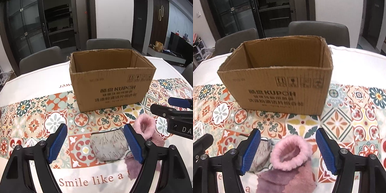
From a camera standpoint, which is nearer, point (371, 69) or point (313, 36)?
point (313, 36)

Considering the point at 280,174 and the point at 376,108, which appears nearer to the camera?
the point at 280,174

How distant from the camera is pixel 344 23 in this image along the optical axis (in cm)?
97.0

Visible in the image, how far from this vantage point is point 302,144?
0.181 meters

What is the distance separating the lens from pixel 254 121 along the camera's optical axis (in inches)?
11.23

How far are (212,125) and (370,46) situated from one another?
10.767 feet

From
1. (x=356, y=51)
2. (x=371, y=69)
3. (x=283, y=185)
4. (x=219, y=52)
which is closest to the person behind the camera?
(x=283, y=185)

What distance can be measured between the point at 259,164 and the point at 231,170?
0.555ft

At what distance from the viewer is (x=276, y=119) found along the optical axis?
28.1 cm

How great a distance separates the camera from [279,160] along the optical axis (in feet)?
0.559

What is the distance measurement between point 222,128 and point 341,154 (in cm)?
33.1

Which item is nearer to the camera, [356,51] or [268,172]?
[268,172]

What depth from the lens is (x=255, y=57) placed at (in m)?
0.318

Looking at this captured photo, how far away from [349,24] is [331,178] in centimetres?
149.2

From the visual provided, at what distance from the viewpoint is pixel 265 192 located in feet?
0.532

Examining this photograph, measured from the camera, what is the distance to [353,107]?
27.3 cm

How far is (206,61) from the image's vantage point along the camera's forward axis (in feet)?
2.092

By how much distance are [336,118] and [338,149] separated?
0.204 m

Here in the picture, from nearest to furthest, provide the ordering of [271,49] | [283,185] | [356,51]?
[283,185]
[271,49]
[356,51]

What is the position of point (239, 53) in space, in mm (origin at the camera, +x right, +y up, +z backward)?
(-143, 125, -265)

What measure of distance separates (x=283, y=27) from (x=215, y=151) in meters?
3.448

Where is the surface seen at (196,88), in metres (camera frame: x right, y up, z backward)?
(-0.531, 0.055, -0.440)

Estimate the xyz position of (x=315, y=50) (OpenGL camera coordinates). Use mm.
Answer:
(71, 127, -272)
